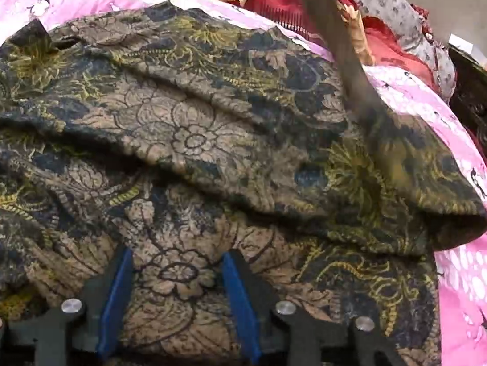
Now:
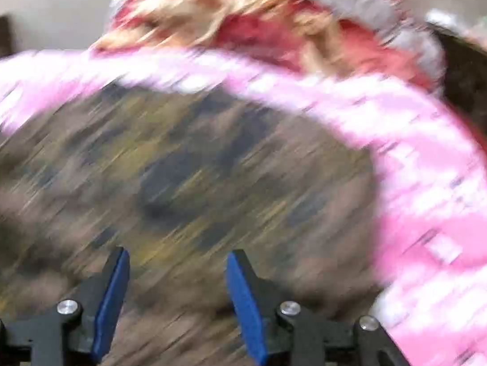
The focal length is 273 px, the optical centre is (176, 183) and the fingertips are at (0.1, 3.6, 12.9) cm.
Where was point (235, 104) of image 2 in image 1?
[291, 46]
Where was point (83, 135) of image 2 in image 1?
[128, 41]
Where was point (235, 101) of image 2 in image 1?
[291, 43]
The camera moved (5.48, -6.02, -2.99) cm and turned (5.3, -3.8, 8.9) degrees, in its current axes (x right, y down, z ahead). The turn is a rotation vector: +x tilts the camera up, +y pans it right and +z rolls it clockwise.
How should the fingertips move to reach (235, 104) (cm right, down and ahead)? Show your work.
Same point in image 1: (291, 46)
Lens distortion: too large to triangulate
Estimated depth ≈ 29.7 cm
Right of the camera ≈ 6.8 cm
Down from the camera ≈ -9.0 cm
Offset = (right, down, depth) − fingertips = (6.8, -9.0, 29.7) − (0.1, 3.6, 12.9) = (6.7, -12.6, 16.8) cm
Is that point where the fingertips would close? no
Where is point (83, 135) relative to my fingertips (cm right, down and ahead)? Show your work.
Same point in image 1: (128, 41)
Lens distortion: too large to triangulate
Estimated depth ≈ 30.3 cm
Right of the camera ≈ -10.9 cm
Down from the camera ≈ -5.7 cm
Offset = (right, down, depth) − fingertips = (-10.9, -5.7, 30.3) − (0.1, 3.6, 12.9) = (-11.0, -9.3, 17.4) cm
Is that point where the fingertips would close? no
